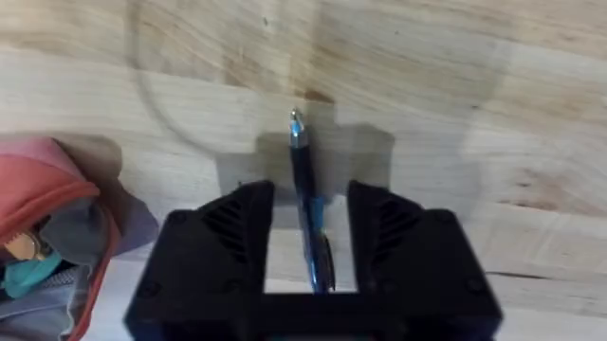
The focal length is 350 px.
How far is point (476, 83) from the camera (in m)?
0.174
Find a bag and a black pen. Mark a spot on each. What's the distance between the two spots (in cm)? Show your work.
Bag: pixel (57, 189), depth ~ 16.2 cm
Black pen: pixel (308, 204), depth ~ 20.3 cm
Gap in the image plane ~ 11.8 cm
Depth gap = 20.3 - 16.2 = 4.1 cm
Total distance = sqrt(gap in the image plane**2 + depth gap**2) = sqrt(11.8**2 + 4.1**2) = 12.5 cm
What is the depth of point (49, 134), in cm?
18.8
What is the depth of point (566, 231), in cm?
22.5
